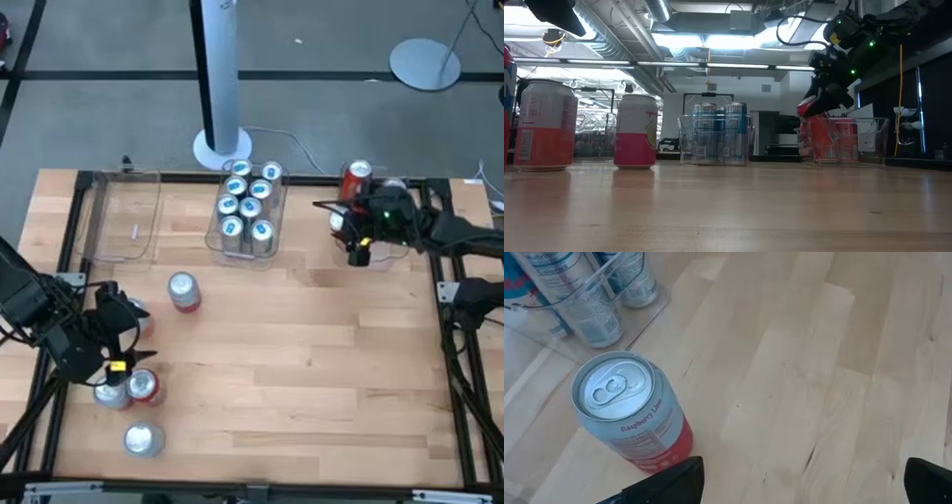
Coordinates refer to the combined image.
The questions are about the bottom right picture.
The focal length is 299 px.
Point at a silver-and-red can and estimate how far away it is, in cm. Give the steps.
Location: (628, 418)
Edge pixels: (588, 432), (673, 392)
Size in pixels = sqrt((673 - 588)**2 + (432 - 392)**2) = 94 px
Real size ~ 6.3 cm
Distance = focal length * real size / size in pixels = 299 * 6.3 / 94 = 20.0 cm
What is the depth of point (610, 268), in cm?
29.5
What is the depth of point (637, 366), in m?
0.210
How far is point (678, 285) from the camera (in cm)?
40.1
